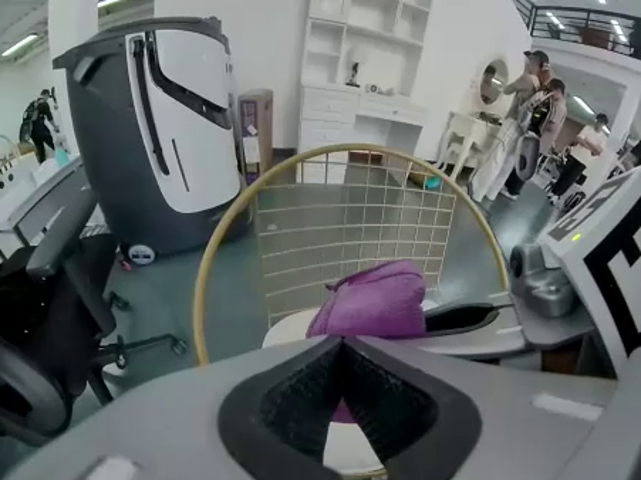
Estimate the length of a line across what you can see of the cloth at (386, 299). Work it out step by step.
Actual size ~ 7.3 cm
Edges: (327, 299), (422, 299)
Apparent size = 422 - 327 = 95 px
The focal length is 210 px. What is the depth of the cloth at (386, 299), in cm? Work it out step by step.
Distance from the camera = focal length * actual size / apparent size = 210 * 7.3 / 95 = 16.1 cm
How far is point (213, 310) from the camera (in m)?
0.787
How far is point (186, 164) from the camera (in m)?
0.750
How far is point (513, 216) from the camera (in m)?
1.892
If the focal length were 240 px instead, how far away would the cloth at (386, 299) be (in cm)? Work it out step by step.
Distance from the camera = focal length * actual size / apparent size = 240 * 7.3 / 95 = 18.4 cm
